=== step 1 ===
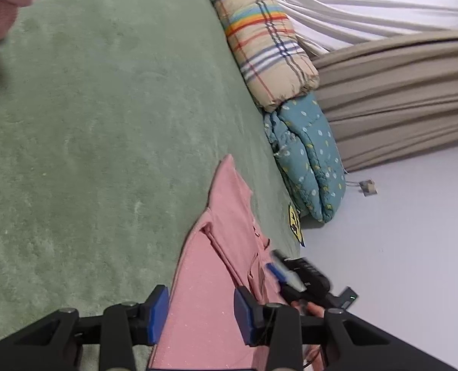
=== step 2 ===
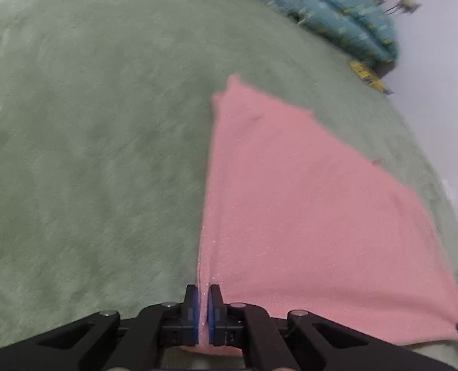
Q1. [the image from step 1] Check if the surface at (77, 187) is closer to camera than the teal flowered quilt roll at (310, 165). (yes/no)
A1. yes

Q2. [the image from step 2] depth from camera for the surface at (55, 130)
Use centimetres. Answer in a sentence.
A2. The depth of the surface at (55, 130) is 17.0 centimetres.

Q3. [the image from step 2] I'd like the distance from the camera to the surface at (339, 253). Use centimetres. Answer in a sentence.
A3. The depth of the surface at (339, 253) is 22.0 centimetres.

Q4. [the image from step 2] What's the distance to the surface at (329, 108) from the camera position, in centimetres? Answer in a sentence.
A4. The photo places the surface at (329, 108) at a depth of 46.9 centimetres.

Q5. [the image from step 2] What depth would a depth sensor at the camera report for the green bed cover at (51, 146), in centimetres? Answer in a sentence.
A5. From where the picture was taken, the green bed cover at (51, 146) is about 16.1 centimetres away.

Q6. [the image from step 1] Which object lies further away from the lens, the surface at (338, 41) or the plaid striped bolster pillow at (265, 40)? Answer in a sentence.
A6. Comparing the plaid striped bolster pillow at (265, 40) and the surface at (338, 41), the more distant object is the surface at (338, 41).

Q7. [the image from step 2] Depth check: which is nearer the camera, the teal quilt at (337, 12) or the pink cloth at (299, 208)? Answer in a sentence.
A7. Of the teal quilt at (337, 12) and the pink cloth at (299, 208), the lower depth value goes to the pink cloth.

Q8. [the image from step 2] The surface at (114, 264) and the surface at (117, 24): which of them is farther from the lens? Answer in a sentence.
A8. In terms of distance to the camera, between the surface at (114, 264) and the surface at (117, 24) the larger belongs to the surface at (117, 24).

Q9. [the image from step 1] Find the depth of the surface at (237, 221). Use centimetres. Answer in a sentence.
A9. Measured from the camera, the surface at (237, 221) is 51.7 centimetres away.

